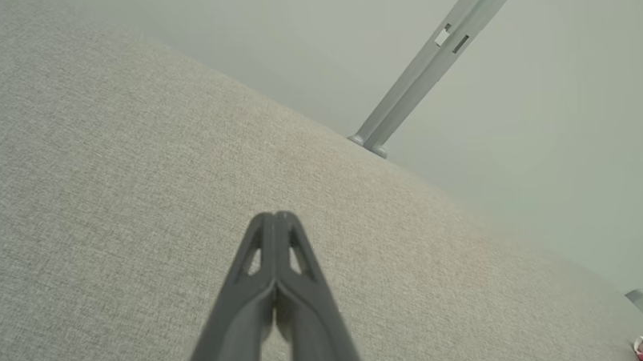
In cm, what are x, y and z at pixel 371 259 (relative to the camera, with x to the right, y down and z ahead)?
(3.8, 6.1, 30.4)

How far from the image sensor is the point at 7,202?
0.173 metres

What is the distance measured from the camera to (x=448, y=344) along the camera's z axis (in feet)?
0.935

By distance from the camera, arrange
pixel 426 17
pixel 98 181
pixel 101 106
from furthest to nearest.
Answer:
pixel 426 17 > pixel 101 106 > pixel 98 181

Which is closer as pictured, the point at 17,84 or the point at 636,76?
the point at 17,84

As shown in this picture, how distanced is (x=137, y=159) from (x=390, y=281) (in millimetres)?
201

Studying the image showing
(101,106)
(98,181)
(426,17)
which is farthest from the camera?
(426,17)

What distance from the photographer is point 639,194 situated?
3.122 ft

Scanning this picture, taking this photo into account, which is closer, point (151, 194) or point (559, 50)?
point (151, 194)

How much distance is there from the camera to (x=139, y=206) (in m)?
0.217

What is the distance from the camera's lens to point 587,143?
86.0 centimetres

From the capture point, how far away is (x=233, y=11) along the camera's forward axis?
25.42 inches

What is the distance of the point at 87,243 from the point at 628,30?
0.876m

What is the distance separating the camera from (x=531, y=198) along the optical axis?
0.942m

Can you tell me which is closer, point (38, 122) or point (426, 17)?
point (38, 122)

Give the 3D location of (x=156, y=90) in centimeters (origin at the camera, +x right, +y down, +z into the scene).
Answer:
(-13.5, -7.5, 31.0)

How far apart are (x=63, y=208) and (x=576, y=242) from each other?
3.788ft

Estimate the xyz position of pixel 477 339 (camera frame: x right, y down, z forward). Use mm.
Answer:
(118, 121, 308)

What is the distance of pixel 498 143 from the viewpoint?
84.8cm

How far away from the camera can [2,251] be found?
0.514 feet

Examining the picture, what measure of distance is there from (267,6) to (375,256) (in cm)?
49.8

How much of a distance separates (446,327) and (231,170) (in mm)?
196

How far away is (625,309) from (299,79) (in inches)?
24.11
